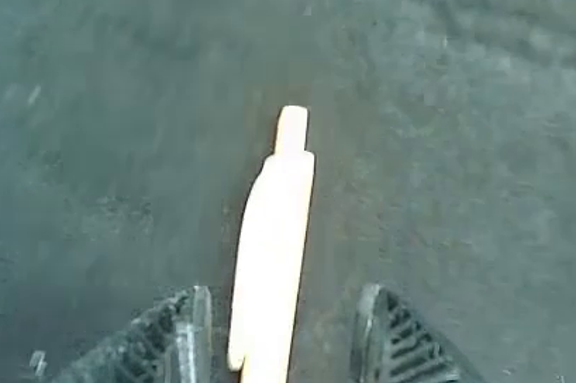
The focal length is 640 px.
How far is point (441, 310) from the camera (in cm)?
17.8
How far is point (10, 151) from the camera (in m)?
0.16
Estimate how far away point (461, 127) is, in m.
0.17
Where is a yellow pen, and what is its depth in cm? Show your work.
Pixel: (265, 233)
Opposite edges: (229, 326), (292, 334)
Size in pixels = sqrt((292 - 229)**2 + (334 - 326)**2) = 64 px
True size ~ 1.6 cm
Depth = focal length * true size / size in pixels = 640 * 1.6 / 64 = 16.0 cm
